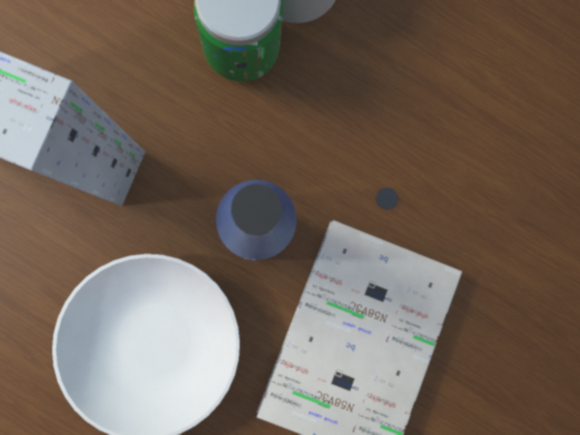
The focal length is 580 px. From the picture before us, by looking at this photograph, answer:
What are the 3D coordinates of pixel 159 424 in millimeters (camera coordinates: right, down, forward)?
(-117, 187, 523)

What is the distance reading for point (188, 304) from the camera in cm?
55.5

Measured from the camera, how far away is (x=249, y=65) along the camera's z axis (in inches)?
20.88

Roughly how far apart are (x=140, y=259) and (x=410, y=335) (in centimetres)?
26.2

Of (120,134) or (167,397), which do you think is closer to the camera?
(120,134)

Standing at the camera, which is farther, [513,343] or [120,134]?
[513,343]

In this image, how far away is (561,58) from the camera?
1.974ft

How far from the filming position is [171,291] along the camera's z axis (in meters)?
0.554

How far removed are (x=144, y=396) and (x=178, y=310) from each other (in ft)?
0.278

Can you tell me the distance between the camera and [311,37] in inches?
23.14

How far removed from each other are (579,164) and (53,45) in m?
0.544

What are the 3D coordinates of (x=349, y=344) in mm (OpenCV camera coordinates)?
(56, 121, 549)

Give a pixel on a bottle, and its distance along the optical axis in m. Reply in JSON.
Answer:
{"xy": [256, 219], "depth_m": 0.340}

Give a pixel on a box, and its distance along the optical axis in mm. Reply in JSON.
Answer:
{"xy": [17, 113], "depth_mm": 340}

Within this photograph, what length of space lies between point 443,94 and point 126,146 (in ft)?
1.044

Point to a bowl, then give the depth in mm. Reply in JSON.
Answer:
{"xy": [146, 346], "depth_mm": 553}

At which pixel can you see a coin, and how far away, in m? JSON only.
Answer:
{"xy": [387, 198], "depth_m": 0.578}

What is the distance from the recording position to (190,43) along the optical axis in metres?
0.580

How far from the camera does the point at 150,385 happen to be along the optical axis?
55.0cm

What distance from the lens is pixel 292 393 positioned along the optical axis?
543mm
